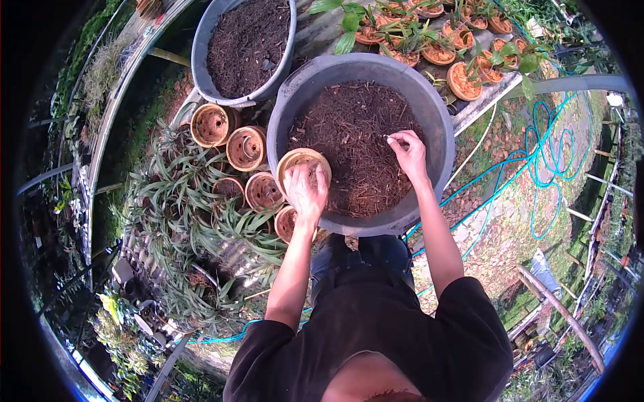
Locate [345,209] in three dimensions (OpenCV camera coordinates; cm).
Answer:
(3.7, 1.1, 64.6)

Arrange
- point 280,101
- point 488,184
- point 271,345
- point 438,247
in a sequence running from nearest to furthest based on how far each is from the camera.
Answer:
point 271,345 → point 438,247 → point 280,101 → point 488,184

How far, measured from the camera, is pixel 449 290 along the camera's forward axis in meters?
0.316

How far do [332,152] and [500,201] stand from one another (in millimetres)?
1542

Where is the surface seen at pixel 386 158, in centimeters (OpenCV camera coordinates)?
(14.7, -13.4, 56.4)

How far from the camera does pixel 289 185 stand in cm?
46.8

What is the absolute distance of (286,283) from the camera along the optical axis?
42.5 centimetres

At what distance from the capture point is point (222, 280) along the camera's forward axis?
907 millimetres

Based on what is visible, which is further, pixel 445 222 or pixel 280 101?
pixel 280 101

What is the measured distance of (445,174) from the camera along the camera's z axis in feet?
1.747

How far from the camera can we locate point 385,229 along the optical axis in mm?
586

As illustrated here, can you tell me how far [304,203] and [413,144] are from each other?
0.288 metres

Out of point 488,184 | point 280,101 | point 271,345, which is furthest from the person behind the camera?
point 488,184

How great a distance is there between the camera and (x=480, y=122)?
1.151 meters

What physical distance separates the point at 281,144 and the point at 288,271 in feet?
1.190

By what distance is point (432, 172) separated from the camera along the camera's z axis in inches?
23.09

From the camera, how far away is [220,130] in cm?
61.6

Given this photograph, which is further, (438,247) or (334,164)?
(334,164)

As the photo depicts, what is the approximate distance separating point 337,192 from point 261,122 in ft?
1.417

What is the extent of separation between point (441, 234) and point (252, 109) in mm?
774

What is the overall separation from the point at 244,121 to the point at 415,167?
66.9cm

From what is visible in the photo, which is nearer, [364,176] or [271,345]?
[271,345]

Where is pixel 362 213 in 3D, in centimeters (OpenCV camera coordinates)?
(9.1, 2.4, 65.1)
